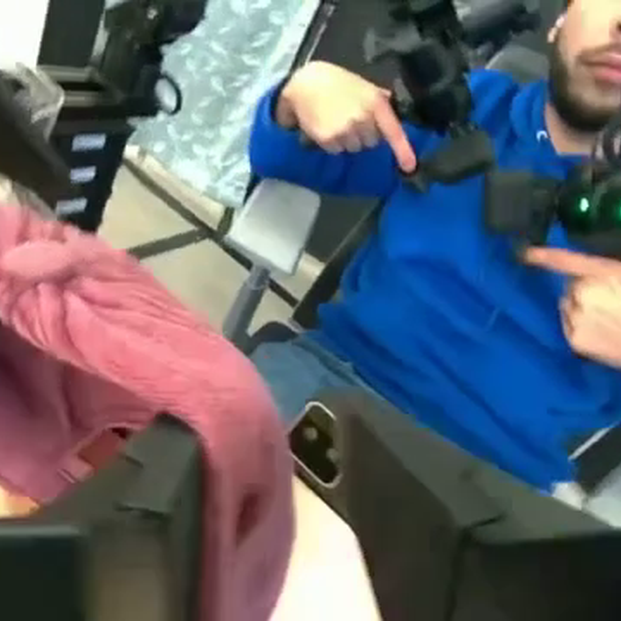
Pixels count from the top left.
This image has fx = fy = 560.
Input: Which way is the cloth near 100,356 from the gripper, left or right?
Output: Left, no doubt.
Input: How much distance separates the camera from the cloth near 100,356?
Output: Its depth is about 0.106 m.
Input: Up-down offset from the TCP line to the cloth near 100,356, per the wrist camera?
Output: Nudge it 0.012 m up.
